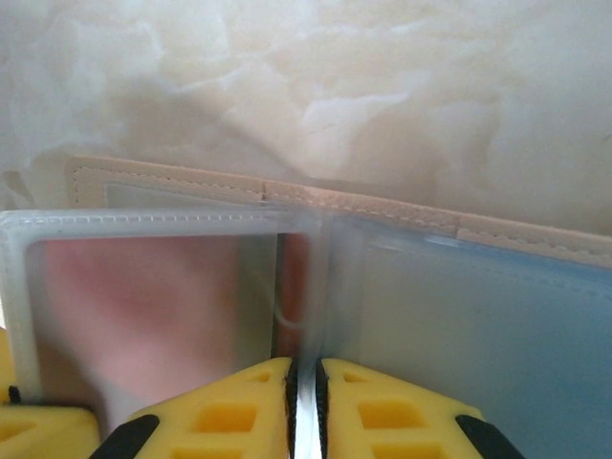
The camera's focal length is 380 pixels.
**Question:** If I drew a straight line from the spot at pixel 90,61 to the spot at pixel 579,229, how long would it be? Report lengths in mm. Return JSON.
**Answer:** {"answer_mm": 120}

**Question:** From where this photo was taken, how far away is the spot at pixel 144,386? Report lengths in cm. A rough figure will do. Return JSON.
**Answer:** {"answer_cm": 10}

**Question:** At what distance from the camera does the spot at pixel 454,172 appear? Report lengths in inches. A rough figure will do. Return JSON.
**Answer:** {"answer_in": 3}

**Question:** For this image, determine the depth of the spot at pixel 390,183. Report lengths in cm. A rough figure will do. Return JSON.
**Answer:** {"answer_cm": 8}

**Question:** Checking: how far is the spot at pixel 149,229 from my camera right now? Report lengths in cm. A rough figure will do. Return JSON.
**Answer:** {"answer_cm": 9}

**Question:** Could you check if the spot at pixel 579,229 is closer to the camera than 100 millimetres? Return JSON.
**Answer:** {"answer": true}

